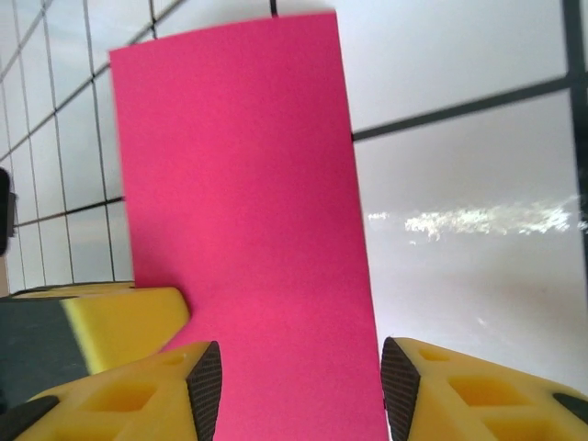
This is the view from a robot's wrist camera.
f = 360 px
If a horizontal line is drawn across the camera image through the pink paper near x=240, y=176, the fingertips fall below it.
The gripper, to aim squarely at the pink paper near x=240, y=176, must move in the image up.
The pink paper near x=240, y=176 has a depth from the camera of 0.15 meters.
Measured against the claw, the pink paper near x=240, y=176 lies left.
